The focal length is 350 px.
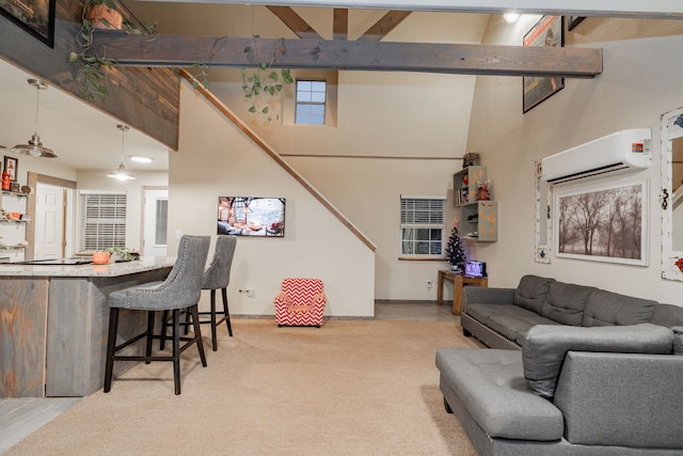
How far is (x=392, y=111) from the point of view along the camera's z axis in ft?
20.9

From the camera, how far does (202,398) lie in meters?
2.46

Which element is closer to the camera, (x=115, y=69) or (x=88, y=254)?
(x=115, y=69)

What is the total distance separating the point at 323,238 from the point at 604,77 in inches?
139

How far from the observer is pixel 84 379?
97.6 inches

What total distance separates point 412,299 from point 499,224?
217 cm

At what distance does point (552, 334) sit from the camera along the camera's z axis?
5.12 feet

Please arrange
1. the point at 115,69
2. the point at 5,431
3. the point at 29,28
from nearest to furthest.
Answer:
the point at 5,431
the point at 29,28
the point at 115,69

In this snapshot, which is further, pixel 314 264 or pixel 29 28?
pixel 314 264

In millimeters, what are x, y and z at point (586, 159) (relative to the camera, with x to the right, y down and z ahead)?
(2152, -600, 3043)

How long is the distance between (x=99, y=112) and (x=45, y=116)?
70 centimetres

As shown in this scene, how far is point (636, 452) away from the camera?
59.9 inches

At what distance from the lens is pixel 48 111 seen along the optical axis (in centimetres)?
335

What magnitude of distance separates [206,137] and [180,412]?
3.76 metres

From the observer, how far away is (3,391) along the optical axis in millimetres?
2432

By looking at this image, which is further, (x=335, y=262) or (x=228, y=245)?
(x=335, y=262)

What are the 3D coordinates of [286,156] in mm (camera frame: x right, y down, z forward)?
(-1025, -1333, 6457)

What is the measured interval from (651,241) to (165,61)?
13.8 feet

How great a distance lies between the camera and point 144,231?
6.43 m

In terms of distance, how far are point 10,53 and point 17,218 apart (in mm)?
3722

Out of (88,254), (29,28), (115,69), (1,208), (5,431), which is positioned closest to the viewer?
(5,431)

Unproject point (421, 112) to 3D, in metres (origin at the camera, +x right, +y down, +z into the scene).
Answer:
(1.45, -2.11, 6.34)

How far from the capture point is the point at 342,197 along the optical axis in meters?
6.44
